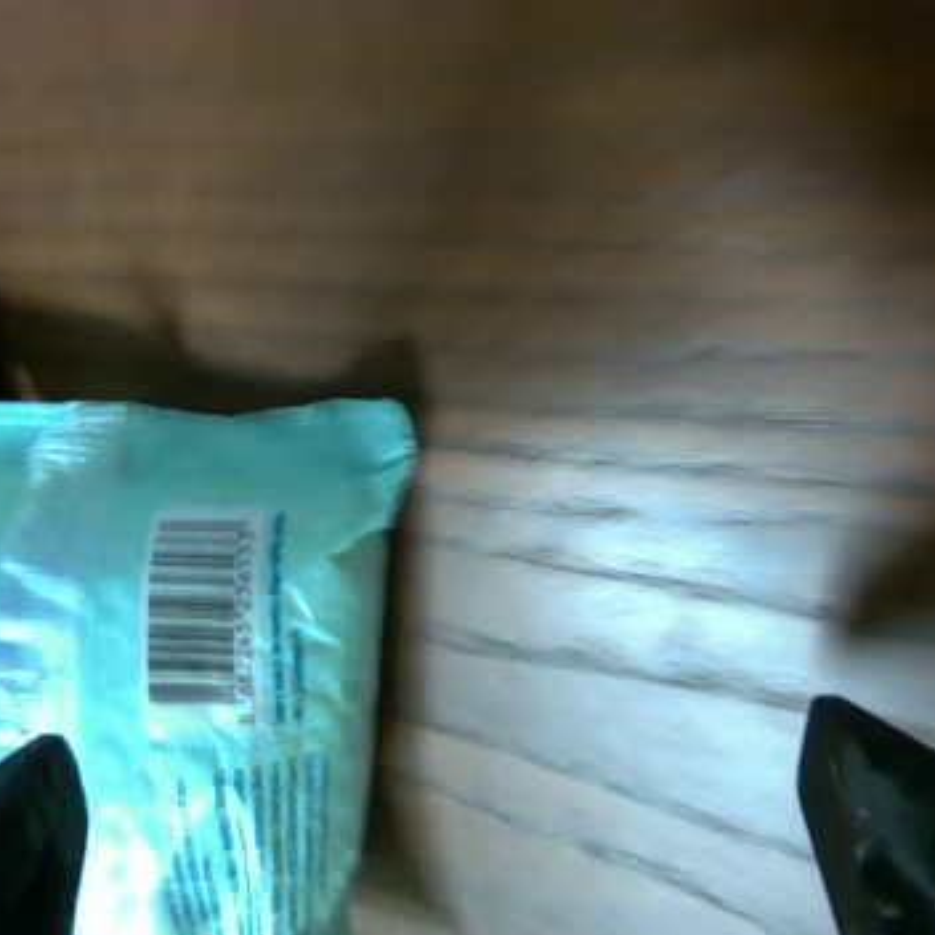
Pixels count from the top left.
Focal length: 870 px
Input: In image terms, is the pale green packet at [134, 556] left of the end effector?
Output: yes
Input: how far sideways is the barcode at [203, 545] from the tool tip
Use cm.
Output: 2.8cm to the left
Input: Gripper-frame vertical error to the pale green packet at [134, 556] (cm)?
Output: 1.4cm up
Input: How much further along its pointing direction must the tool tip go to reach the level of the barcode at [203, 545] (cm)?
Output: 2.7cm
